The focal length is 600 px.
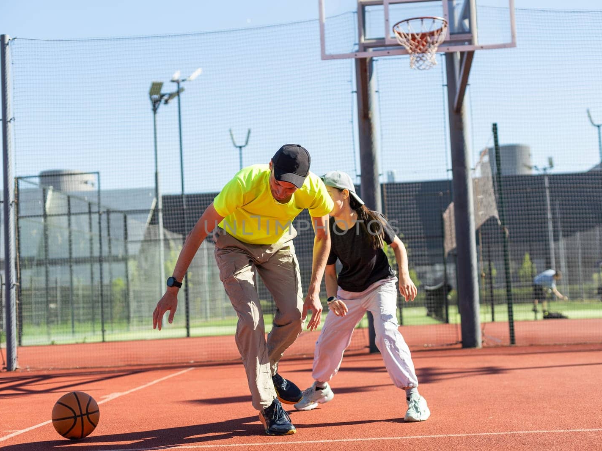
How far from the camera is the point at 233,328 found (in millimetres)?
17498

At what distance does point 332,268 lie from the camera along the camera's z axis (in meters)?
5.07

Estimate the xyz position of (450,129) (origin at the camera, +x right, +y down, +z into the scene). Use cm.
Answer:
(248, -159, 996)

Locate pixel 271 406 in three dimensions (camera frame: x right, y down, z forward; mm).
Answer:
(-197, 1220, 4058)

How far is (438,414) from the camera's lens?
183 inches

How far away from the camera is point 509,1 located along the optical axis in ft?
28.8

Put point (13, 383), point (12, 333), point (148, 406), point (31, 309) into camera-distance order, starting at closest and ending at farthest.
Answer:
point (148, 406) → point (13, 383) → point (12, 333) → point (31, 309)

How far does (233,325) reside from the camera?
54.9 ft

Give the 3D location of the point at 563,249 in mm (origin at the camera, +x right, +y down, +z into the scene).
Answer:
(11286, 1036, 25887)

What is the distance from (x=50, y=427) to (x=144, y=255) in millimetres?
11933

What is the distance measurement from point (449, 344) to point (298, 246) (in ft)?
18.5

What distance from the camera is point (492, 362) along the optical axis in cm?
800

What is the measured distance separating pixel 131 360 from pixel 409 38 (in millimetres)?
7255

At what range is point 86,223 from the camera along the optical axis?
58.7ft

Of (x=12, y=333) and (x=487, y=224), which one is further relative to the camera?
(x=487, y=224)

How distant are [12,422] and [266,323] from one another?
10.4 meters

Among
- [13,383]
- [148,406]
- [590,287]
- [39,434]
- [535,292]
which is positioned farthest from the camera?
[590,287]

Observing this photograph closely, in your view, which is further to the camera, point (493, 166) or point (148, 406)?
point (493, 166)

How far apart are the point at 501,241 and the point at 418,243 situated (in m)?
6.40

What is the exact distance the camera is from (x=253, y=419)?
15.5 feet

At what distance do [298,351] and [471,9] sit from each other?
6272 millimetres

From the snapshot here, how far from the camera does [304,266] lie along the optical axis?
44.3ft

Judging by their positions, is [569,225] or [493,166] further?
[569,225]
